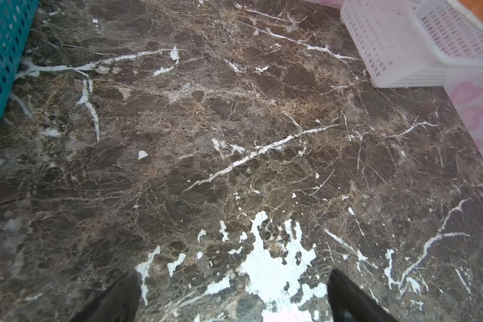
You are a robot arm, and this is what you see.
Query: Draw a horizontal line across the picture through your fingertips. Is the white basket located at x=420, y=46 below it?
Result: no
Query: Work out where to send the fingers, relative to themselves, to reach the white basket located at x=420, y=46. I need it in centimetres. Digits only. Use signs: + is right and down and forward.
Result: +29, -11, +28
